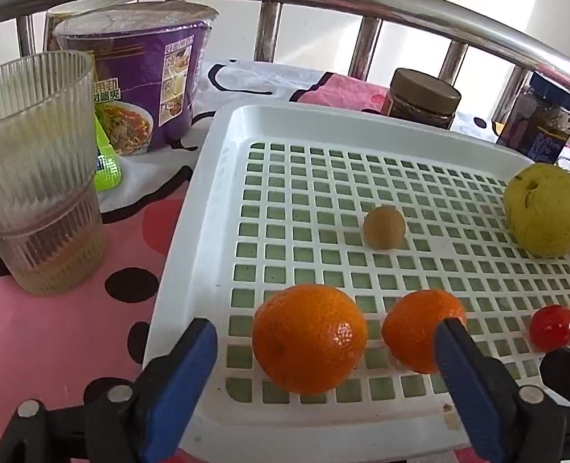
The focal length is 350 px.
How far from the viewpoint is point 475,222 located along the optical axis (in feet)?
0.774

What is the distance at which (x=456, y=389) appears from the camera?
8.3 cm

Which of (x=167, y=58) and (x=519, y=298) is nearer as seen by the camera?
(x=519, y=298)

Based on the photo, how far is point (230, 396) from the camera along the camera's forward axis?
0.132m

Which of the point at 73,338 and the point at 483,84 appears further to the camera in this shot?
the point at 483,84

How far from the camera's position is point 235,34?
4.310 feet

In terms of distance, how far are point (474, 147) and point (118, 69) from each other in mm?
302

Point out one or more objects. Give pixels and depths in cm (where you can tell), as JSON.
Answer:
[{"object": "yellow-green pear", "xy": [546, 209], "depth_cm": 18.5}, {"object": "purple noodle cup", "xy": [142, 78], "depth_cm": 20.8}, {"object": "red tomato", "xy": [552, 326], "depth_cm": 14.4}, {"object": "small brown fruit", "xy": [384, 226], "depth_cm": 19.0}, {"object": "ribbed glass", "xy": [20, 174]}, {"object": "large orange", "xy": [310, 337], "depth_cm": 11.4}]

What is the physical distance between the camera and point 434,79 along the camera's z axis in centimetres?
31.0

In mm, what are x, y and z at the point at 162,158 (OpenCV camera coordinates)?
(-93, -54, 247)

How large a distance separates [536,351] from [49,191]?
264 mm

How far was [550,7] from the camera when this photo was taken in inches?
41.28

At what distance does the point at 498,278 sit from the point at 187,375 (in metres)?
0.199

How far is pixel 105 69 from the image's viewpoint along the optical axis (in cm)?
19.4

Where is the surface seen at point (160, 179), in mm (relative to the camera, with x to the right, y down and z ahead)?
(-85, -34, 225)

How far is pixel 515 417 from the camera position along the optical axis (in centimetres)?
5.8

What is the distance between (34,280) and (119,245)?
0.058 m

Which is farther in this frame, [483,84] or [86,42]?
[483,84]
